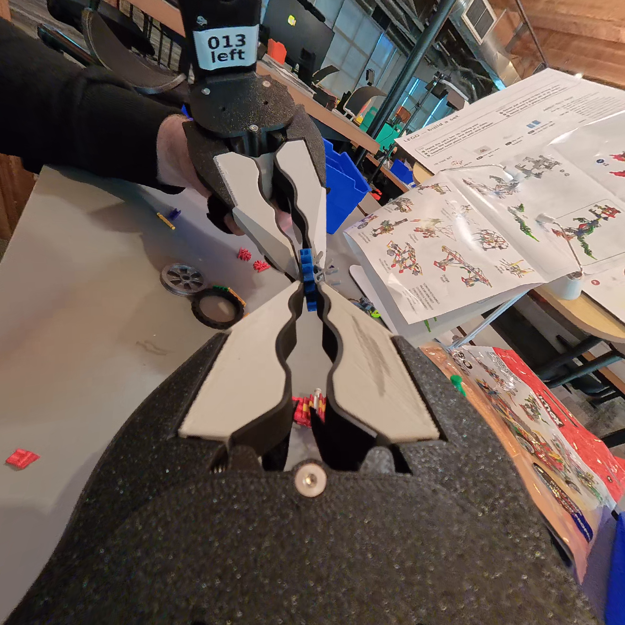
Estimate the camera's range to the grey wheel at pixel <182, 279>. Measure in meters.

It's roughly 0.237 m from the lens.

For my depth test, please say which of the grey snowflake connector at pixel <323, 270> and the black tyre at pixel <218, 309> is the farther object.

The black tyre is farther.

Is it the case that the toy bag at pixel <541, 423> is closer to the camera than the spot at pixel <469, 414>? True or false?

False.

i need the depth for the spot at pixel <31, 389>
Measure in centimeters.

I'd say 14.1 cm.

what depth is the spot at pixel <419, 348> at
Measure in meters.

Looks like 0.356 m.

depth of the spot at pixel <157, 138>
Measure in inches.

I'd say 9.2 in.

